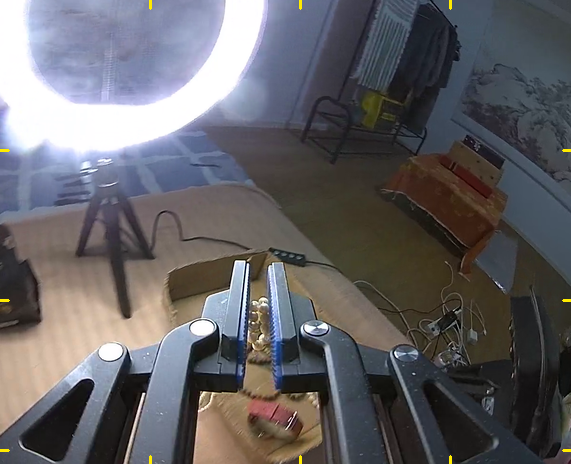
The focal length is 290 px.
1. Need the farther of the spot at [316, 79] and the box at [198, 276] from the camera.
The spot at [316, 79].
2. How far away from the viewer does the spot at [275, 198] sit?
1.343 m.
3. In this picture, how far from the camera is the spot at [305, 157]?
1.819 m.
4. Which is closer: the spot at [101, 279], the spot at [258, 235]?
The spot at [101, 279].
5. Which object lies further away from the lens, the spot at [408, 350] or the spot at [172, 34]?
The spot at [172, 34].
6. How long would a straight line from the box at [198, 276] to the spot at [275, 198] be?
0.994 m.
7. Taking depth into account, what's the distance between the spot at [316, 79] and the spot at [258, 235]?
1.865 m.
